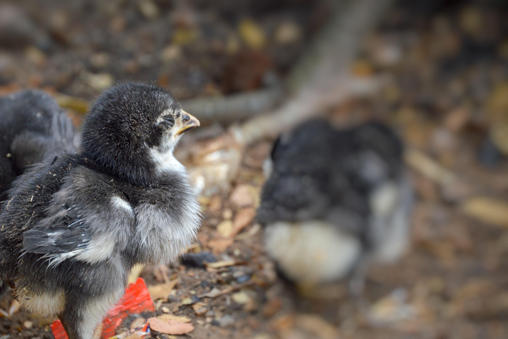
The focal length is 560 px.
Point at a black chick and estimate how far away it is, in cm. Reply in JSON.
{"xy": [98, 214], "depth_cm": 21.5}
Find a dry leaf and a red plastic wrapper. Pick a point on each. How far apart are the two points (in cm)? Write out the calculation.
Dry leaf: pixel (170, 326), depth ≈ 21.4 cm
Red plastic wrapper: pixel (115, 319), depth ≈ 22.8 cm
Offset in the image plane ≈ 2.4 cm
Depth offset = 22.8 - 21.4 = 1.4 cm
Distance = sqrt(offset in the image plane^2 + depth offset^2) = sqrt(2.4^2 + 1.4^2) = 2.8 cm
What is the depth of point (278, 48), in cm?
34.8
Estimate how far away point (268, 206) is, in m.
0.24
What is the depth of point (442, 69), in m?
0.30
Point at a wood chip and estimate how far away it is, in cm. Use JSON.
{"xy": [428, 167], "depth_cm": 30.1}
